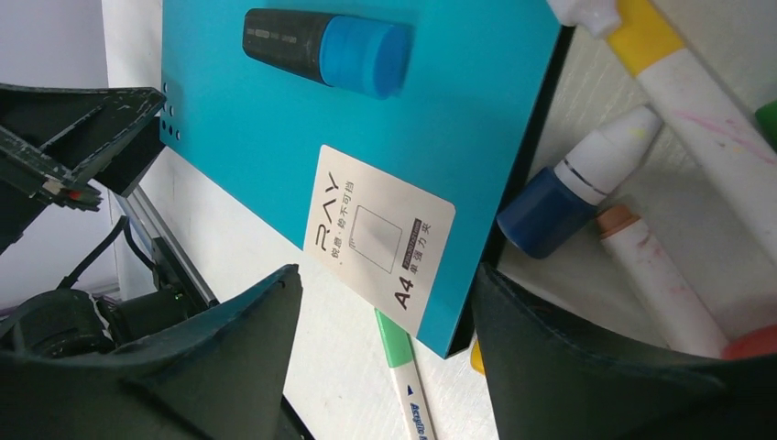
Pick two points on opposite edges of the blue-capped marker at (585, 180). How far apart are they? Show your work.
Real size ≈ 1.6 cm
Opposite edges: (564, 157), (602, 199)
Size in the image = sqrt((602 - 564)^2 + (199 - 157)^2) = 57 px
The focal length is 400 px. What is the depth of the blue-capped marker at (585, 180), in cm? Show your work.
Distance = focal length * real size / size in the image = 400 * 1.6 / 57 = 11.2 cm
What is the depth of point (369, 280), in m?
0.175
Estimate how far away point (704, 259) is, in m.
0.107
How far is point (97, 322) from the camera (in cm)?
35.9
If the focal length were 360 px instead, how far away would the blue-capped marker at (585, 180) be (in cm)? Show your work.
Distance = focal length * real size / size in the image = 360 * 1.6 / 57 = 10.1 cm
